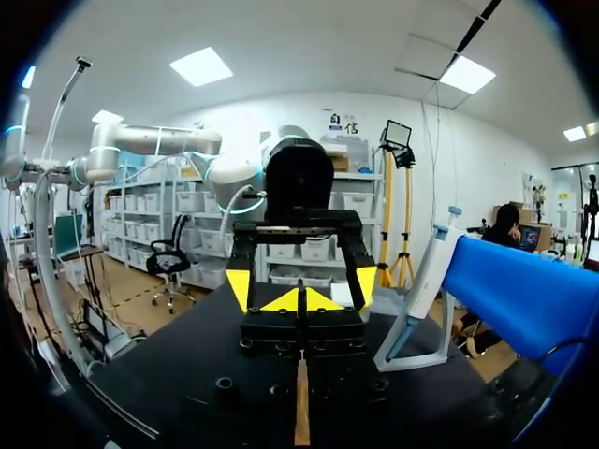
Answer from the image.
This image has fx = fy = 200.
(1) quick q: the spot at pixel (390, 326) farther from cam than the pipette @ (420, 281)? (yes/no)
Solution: yes
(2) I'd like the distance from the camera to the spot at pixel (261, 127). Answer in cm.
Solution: 238.2 cm.
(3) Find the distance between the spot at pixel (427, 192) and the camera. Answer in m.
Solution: It's roughly 2.147 m from the lens.
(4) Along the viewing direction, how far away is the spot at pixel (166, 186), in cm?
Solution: The depth is 211.9 cm.
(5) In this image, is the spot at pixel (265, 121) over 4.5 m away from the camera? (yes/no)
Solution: no
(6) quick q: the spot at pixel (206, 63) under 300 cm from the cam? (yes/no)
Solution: yes
